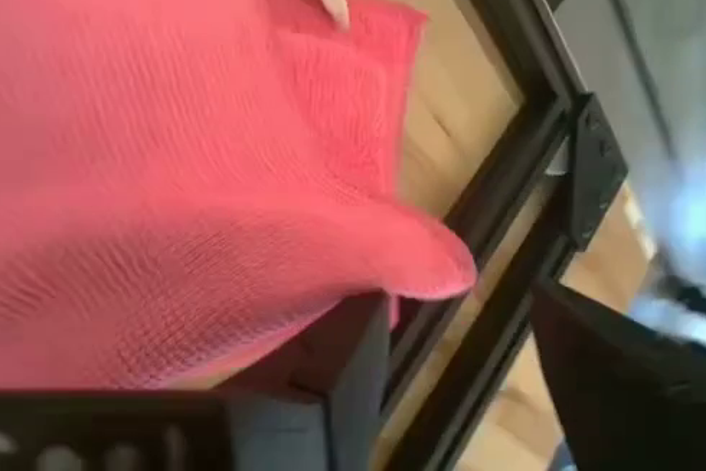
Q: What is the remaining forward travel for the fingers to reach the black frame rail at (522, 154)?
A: Something like 126 mm.
